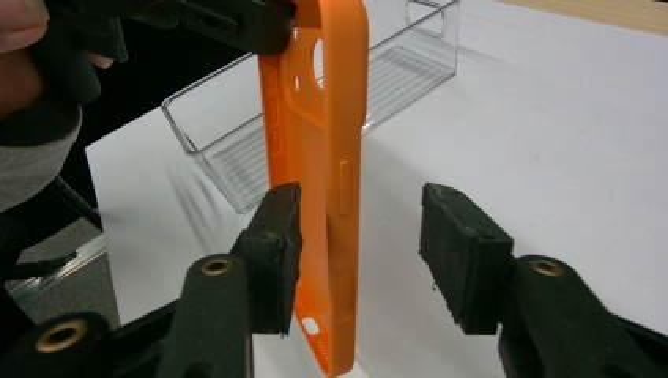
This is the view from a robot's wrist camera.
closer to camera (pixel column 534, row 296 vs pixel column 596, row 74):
pixel column 534, row 296
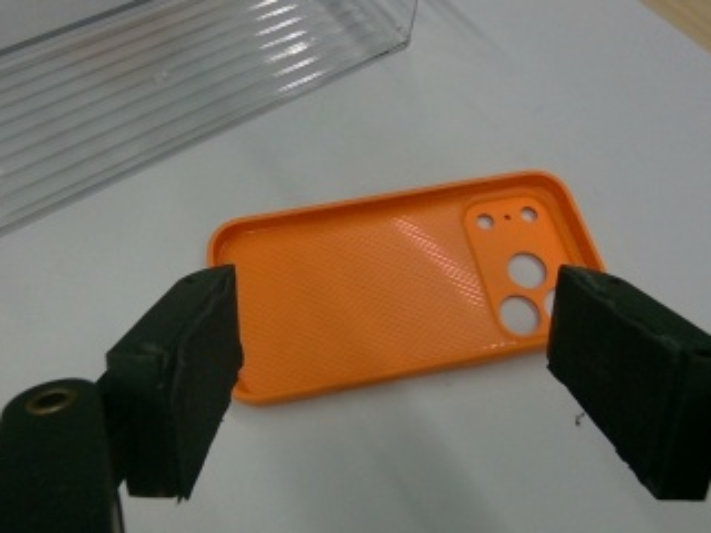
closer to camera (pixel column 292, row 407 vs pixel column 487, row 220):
pixel column 292, row 407
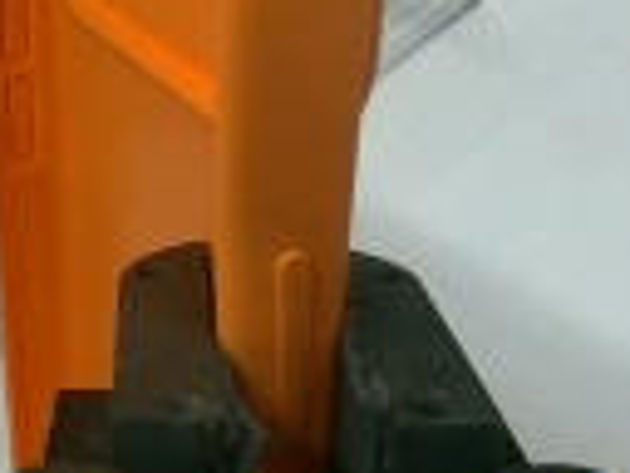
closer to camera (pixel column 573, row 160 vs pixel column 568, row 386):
pixel column 568, row 386
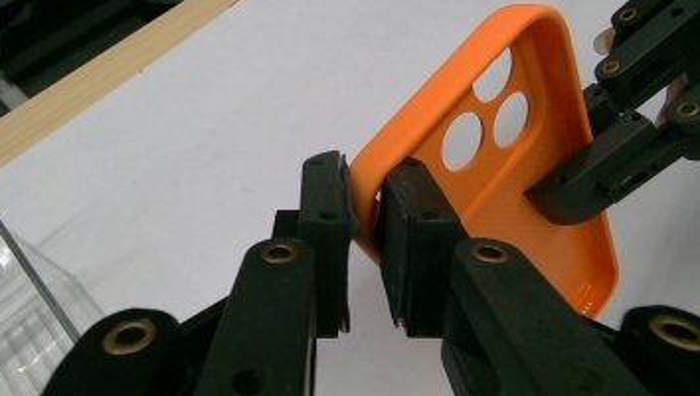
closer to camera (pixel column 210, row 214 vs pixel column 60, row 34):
pixel column 210, row 214
